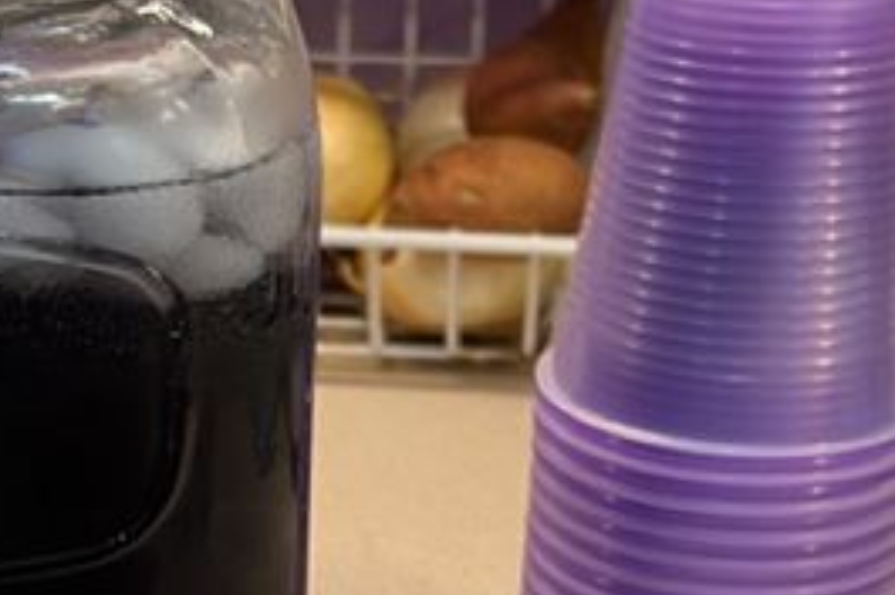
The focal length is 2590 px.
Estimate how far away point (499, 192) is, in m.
0.988
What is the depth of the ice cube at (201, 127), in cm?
45.9
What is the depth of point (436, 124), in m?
1.037
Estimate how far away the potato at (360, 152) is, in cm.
100.4
